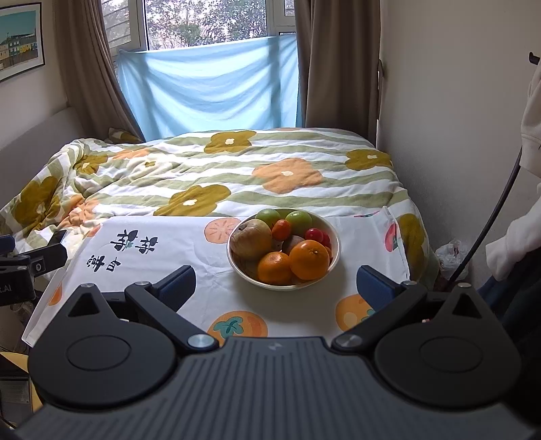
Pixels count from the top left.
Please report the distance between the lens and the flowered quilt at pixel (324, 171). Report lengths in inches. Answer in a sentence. The camera is separated from the flowered quilt at pixel (324, 171) by 41.9 inches.
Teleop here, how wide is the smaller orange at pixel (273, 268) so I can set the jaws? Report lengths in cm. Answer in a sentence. To grasp the smaller orange at pixel (273, 268), the gripper must open about 5.2 centimetres.
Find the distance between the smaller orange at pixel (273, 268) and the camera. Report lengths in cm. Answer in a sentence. The range from the camera to the smaller orange at pixel (273, 268) is 37.6 centimetres.
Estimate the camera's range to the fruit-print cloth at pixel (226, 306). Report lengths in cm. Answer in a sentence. From the lens, the fruit-print cloth at pixel (226, 306) is about 37.5 centimetres away.
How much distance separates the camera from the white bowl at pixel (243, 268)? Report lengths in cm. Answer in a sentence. The distance from the camera to the white bowl at pixel (243, 268) is 41.8 centimetres.
